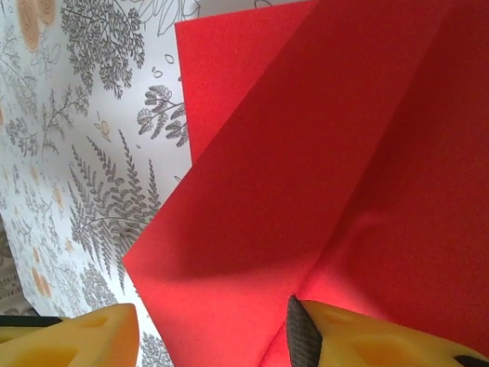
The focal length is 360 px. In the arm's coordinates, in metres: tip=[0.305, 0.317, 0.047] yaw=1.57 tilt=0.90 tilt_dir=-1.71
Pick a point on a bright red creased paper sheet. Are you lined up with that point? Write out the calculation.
Bright red creased paper sheet: at (238, 237)
Going straight down, the gripper lands at: (253, 296)
Offset right in the image ≈ -0.002 m
Offset up in the image ≈ 0.018 m
Image right, in the arm's axes = (cos(yaw), sin(yaw)) = (cos(1.57), sin(1.57)) = (0.001, 1.000)
Image up, in the arm's axes = (-sin(yaw), cos(yaw)) = (-1.000, 0.001)
Move = offset right * image right + offset up * image up = -0.002 * (0.001, 1.000) + 0.018 * (-1.000, 0.001) = (-0.018, -0.002) m
Target = tip + move = (0.305, 0.317) + (-0.018, -0.002) = (0.287, 0.315) m
Length of the move = sqrt((-0.018)^2 + (-0.002)^2) = 0.018 m
Lined up (within 0.02 m)? 0.018 < 0.02, so yes
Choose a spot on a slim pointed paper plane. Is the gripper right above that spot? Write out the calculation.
Slim pointed paper plane: at (284, 149)
Going straight down, the gripper lands at: (253, 296)
Offset right in the image ≈ 0.007 m
Offset up in the image ≈ 0.043 m
Image right, in the arm's axes = (cos(yaw), sin(yaw)) = (cos(1.57), sin(1.57)) = (0.001, 1.000)
Image up, in the arm's axes = (-sin(yaw), cos(yaw)) = (-1.000, 0.001)
Move = offset right * image right + offset up * image up = 0.007 * (0.001, 1.000) + 0.043 * (-1.000, 0.001) = (-0.043, 0.007) m
Target = tip + move = (0.305, 0.317) + (-0.043, 0.007) = (0.262, 0.324) m
Length of the move = sqrt((-0.043)^2 + 0.007^2) = 0.044 m
Lined up (within 0.02 m)? 0.044 >= 0.02, so no
